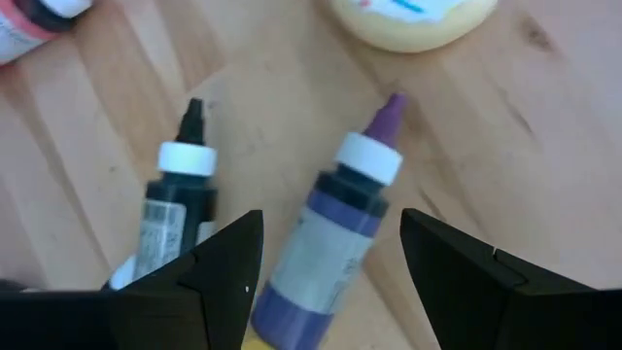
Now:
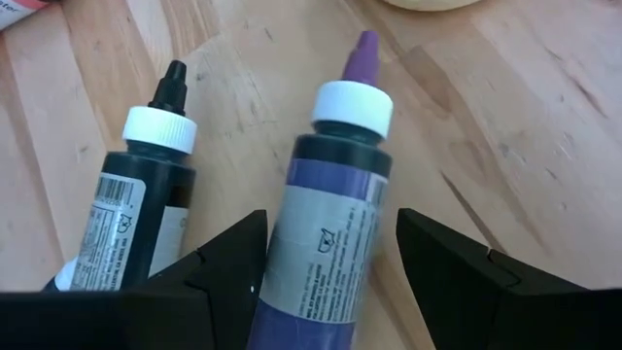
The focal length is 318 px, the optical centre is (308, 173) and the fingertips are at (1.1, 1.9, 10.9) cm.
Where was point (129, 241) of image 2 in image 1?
[177, 253]
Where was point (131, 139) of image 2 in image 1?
[167, 171]
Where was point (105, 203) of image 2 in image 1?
[154, 224]
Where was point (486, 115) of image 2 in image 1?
[448, 139]
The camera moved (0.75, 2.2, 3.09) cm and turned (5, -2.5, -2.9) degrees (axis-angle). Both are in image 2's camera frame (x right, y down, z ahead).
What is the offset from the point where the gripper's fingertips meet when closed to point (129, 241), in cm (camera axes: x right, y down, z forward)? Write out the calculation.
In image 1: (177, 253)
Lens distortion: small
Corrected for the turn = (177, 253) rotated by (-5, 2.5, 2.9) degrees = (185, 275)
Shift in x = 185 - 129 = 56 px
Pixels from centre = 185 - 308 = -123 px
Depth = (focal length × move right - pixels from centre × move ahead) / shift = (318 × 0.75 - (-123) × 3.09) / 56 = (238.5 - (-380.07)) / 56 = 618.57 / 56 = 11.0 cm
Right of the camera = (x - centre x) × depth / focal length = (129 - 308) × 11.0 / 318 = -6.2 cm
Down from the camera = (y - centre y) × depth / focal length = (241 - 173) × 11.0 / 318 = 2.4 cm
From the fingertips = (right, down, depth) - fingertips = (-6.2, 2.4, 11.0) - (1.1, 1.9, 10.9) = (-7.3, 0.5, 0.1) cm
Is that point where the fingertips would close? no
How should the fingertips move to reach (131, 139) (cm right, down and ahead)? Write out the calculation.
In image 1: (167, 171)
Lens distortion: small
Corrected for the turn = (167, 171) rotated by (-5, 2.5, 2.9) degrees = (183, 192)
Shift in y = 192 - 139 = 53 px
Pixels from centre = 192 - 173 = 19 px
Depth = (focal length × move down - pixels from centre × move ahead) / shift = (318 × 2.2 - 19 × 3.09) / 53 = (699.6 - 58.71) / 53 = 640.89 / 53 = 12.1 cm
Right of the camera = (x - centre x) × depth / focal length = (131 - 308) × 12.1 / 318 = -6.7 cm
Down from the camera = (y - centre y) × depth / focal length = (139 - 173) × 12.1 / 318 = -1.3 cm
From the fingertips = (right, down, depth) - fingertips = (-6.7, -1.3, 12.1) - (1.1, 1.9, 10.9) = (-7.8, -3.2, 1.2) cm
Is that point where the fingertips would close? no
